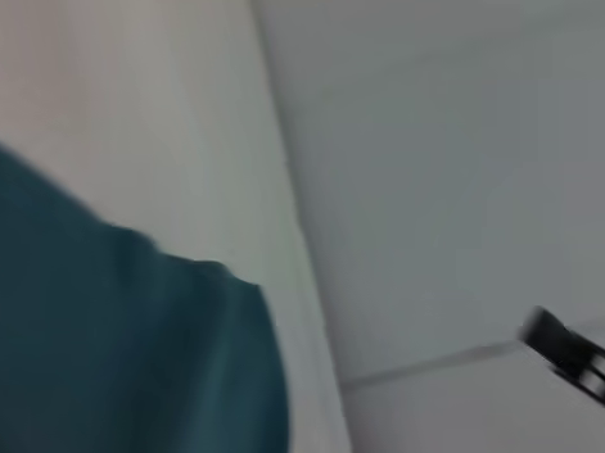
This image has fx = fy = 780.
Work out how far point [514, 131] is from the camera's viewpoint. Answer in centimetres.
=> ~97.9cm.
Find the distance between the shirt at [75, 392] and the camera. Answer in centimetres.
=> ~27.9cm.
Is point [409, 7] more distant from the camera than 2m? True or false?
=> False.
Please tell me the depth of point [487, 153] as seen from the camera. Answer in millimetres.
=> ~979mm.
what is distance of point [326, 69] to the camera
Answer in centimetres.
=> ~106.7cm.
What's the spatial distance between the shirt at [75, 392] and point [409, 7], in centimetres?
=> ~88.9cm.
